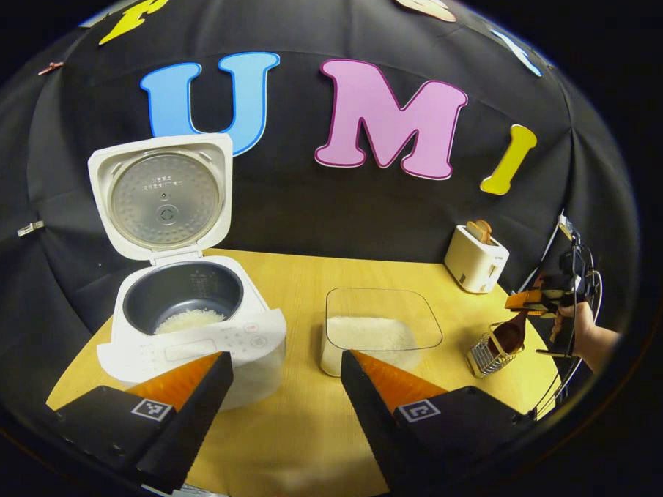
Q1. Tell me how far into the scene the spot at pixel 157,395 sits, measured from the camera.
A1. 6.3 centimeters

Q2. Which is closer to where the photo was taken from, the spot at pixel 368,331 or the spot at pixel 172,343?
A2. the spot at pixel 172,343

Q3. Tell me how far it is between the spot at pixel 172,343 and the spot at pixel 313,329.
A3. 32.3 centimeters

Q4. From where this photo was taken, how far away is the spot at pixel 267,146?
A4. 46.6 centimeters

Q5. If I'm looking through this camera, how far away is the spot at pixel 313,329?
A5. 46.3 centimeters

Q6. Estimate the real-world distance between the spot at pixel 157,395 and the spot at pixel 267,146.
A6. 52.9 centimeters

